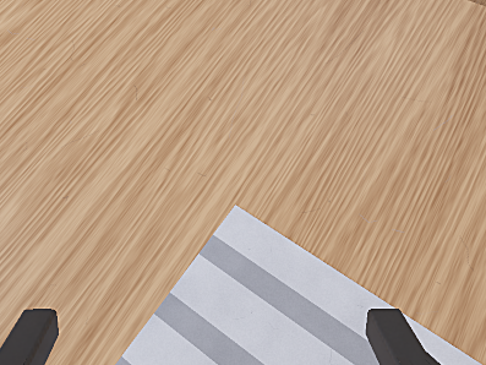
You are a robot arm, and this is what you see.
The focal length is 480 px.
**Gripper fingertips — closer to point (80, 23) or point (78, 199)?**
point (78, 199)

